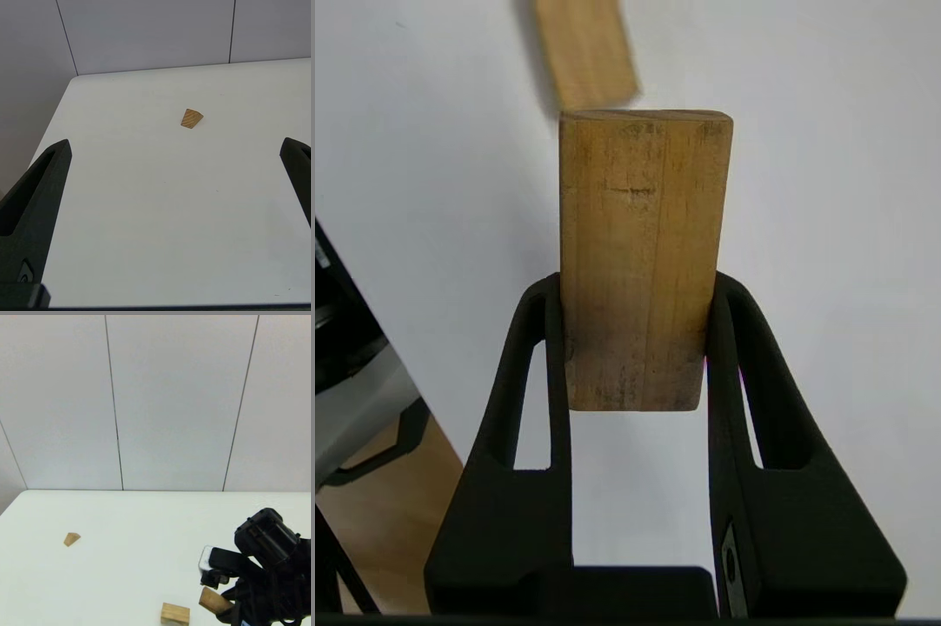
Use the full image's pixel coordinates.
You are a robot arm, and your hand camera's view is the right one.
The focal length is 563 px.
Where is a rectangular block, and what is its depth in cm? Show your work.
Position in the image: (642, 252)
Opposite edges: (561, 260), (717, 260)
Apparent size = 717 - 561 = 156 px
True size ≈ 3.3 cm
Distance from the camera = focal length * true size / apparent size = 563 * 3.3 / 156 = 11.9 cm
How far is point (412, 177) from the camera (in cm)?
26.1
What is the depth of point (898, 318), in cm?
29.3
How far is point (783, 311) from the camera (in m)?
0.287
